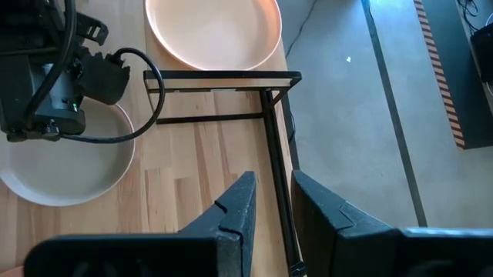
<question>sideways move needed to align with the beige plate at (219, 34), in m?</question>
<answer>0.056 m left</answer>
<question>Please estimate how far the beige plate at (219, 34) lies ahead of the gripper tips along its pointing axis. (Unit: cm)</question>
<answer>29.1 cm</answer>
